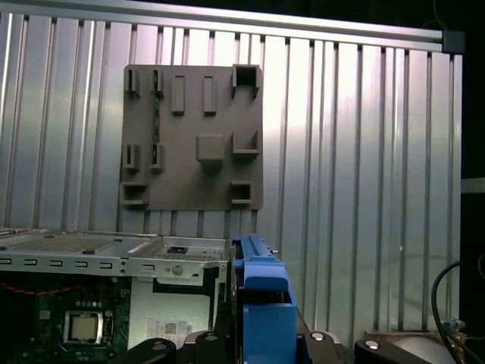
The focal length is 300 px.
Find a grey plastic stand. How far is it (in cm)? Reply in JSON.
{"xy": [192, 119], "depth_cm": 44.6}
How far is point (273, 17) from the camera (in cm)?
47.0
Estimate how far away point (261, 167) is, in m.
0.45
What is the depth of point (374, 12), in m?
1.36
